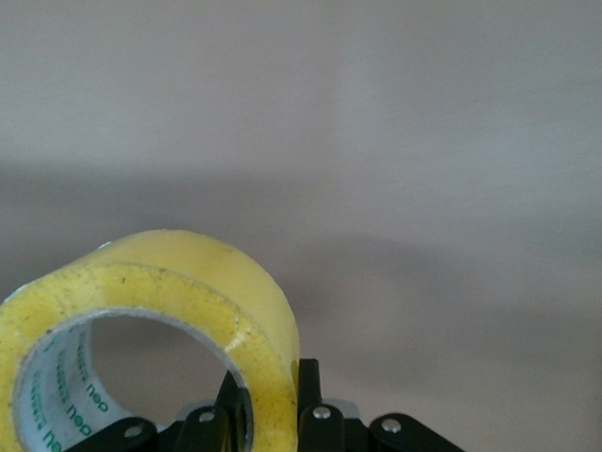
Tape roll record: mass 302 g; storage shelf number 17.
how far the spot at column 313, row 282 from the roll at column 172, row 293
21.7 centimeters
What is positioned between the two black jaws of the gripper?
The side of a yellow tape roll
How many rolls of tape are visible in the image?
One roll
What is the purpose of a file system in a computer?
A file system organises how data is stored on and retrieved from a storage device.
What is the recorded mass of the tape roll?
The recorded mass of the tape roll is 302 g.
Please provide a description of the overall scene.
A black gripper at the bottom of the view is holding a yellow roll of tape by its side. The inner core of the roll is white with green printed lettering. The background is a plain, greyish surface with soft shadows.
